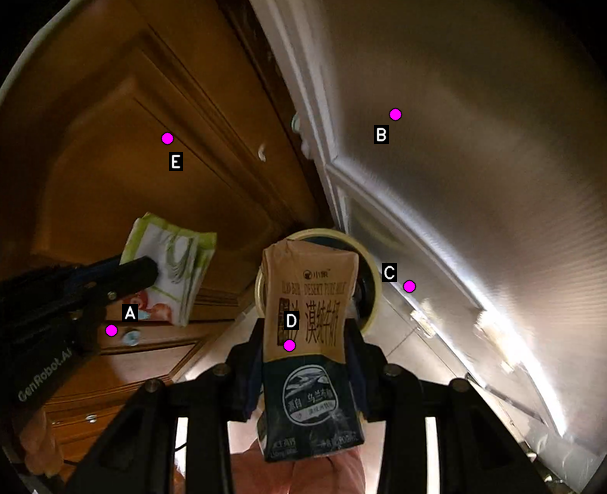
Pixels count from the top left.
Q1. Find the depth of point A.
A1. approx. 9.4 inches

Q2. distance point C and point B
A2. approx. 13.8 inches

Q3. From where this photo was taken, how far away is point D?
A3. approx. 3.7 inches

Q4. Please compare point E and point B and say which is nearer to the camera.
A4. point B

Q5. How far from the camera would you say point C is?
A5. approx. 16.0 inches

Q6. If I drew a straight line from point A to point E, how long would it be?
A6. approx. 10.8 inches

